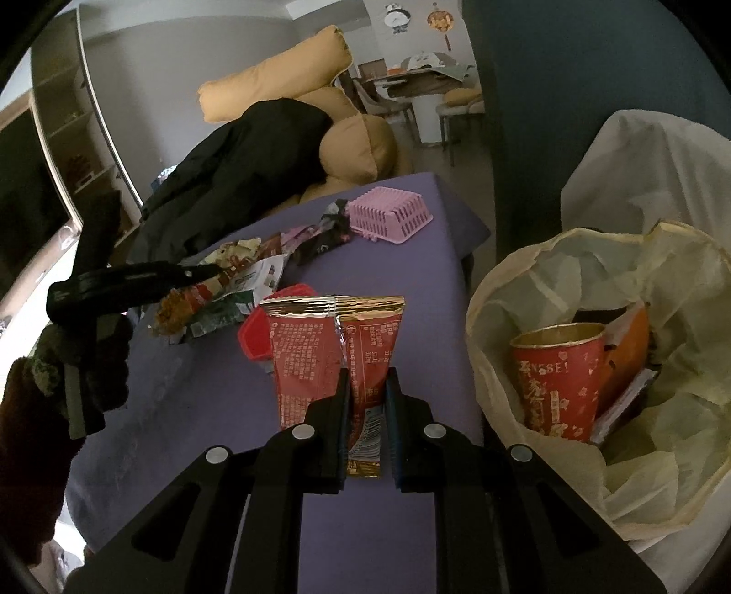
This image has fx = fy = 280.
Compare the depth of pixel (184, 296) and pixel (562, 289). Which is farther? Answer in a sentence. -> Between pixel (562, 289) and pixel (184, 296), the one that lies farther from the camera is pixel (184, 296).
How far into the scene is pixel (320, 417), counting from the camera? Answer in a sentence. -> Measured from the camera, pixel (320, 417) is 8.5 cm away.
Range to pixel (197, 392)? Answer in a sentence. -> From where the picture was taken, pixel (197, 392) is about 21.3 cm away.
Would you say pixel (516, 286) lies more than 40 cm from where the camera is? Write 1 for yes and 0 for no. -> 0
